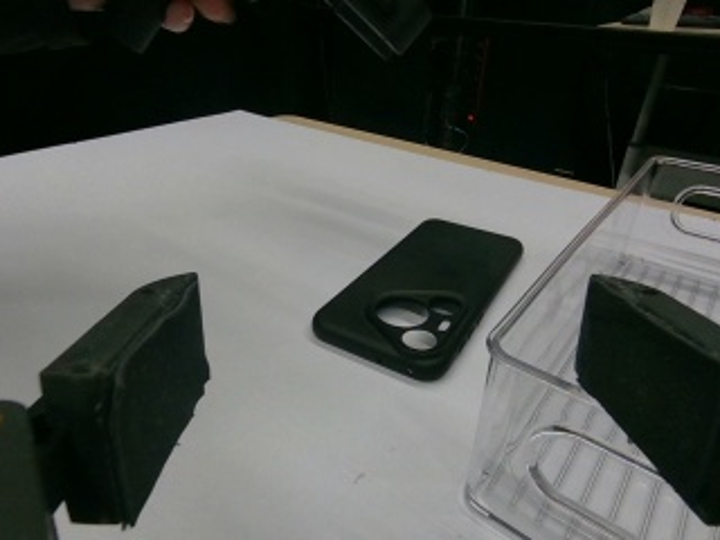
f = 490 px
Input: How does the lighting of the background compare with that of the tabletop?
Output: The background is very dark, while the tabletop is much brighter.
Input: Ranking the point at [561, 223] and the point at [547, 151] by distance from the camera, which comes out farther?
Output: The point at [547, 151]
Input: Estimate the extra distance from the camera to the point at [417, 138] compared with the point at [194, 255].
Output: 141.9 cm
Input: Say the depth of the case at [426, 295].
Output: 28.3 cm
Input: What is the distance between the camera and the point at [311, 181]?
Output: 47.3 cm
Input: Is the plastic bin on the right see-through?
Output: Yes, the bin is made of clear plastic.
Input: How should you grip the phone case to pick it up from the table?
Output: Gently, by its long side edges.
